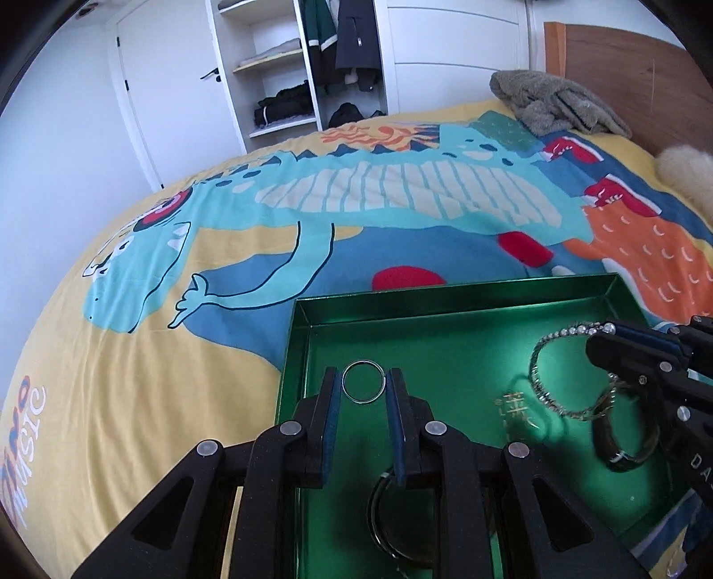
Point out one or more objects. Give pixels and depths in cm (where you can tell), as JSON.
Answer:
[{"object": "fluffy white cushion", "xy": [686, 174]}, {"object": "yellow dinosaur bedspread", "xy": [134, 356], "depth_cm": 21.5}, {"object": "wooden headboard", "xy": [624, 58]}, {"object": "green tray", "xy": [303, 339], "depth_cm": 19.7}, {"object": "dark bangle", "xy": [624, 441]}, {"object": "bracelet", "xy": [545, 396]}]

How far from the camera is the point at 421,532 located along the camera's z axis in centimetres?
10.9

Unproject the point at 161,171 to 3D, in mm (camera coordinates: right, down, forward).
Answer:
(-1603, -1053, 1557)

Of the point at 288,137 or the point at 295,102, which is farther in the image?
the point at 288,137

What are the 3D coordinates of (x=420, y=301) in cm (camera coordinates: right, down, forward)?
(4.3, -0.1, 20.0)

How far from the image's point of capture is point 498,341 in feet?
0.62

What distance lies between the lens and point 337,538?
116mm

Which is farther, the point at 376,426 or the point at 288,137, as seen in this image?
the point at 288,137

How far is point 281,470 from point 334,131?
33.68 inches

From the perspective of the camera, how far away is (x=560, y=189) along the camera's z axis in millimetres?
327

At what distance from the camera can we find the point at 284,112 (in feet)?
3.61

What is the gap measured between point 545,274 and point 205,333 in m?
0.33

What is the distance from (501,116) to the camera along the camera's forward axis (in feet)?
1.82

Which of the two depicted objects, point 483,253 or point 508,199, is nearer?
point 483,253

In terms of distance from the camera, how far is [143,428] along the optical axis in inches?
6.45

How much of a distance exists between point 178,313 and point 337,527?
0.832ft

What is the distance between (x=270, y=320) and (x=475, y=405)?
175mm

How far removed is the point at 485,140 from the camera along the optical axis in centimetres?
50.2
